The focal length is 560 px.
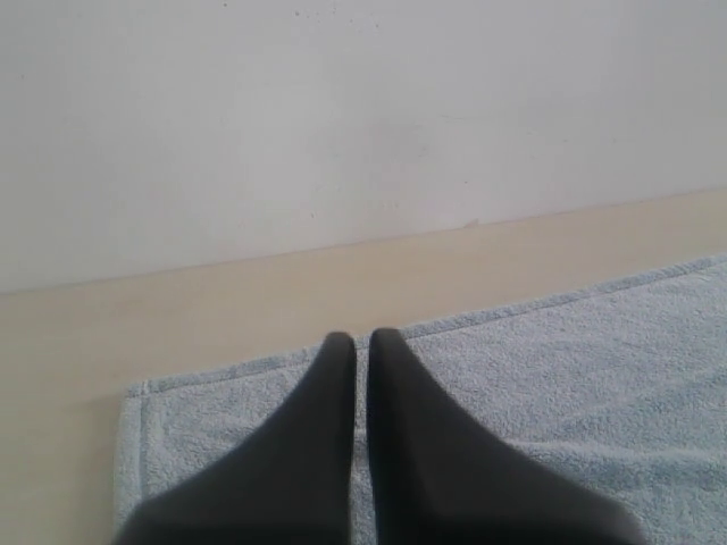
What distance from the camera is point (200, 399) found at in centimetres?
45.1

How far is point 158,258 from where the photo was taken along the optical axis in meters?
0.663

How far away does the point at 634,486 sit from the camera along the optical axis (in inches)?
14.03

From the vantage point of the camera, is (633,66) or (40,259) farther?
(633,66)

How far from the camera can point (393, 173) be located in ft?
2.293

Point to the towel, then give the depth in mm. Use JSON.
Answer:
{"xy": [591, 376], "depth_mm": 456}

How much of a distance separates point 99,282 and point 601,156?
2.183 feet

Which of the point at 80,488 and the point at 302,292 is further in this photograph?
the point at 302,292

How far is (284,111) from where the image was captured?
0.631 meters

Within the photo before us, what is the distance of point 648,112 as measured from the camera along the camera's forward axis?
763 millimetres

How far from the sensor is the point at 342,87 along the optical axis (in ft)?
2.089

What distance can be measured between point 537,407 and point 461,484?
0.397 metres

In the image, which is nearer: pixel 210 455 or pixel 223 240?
pixel 210 455

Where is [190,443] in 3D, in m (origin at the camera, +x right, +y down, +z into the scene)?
(-0.123, 0.142, 0.406)

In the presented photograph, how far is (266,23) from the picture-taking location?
0.587 meters

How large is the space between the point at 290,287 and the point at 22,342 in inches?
10.33

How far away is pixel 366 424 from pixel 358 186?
0.590 meters

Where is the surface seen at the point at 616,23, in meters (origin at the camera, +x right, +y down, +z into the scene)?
(0.313, -0.275, 0.694)
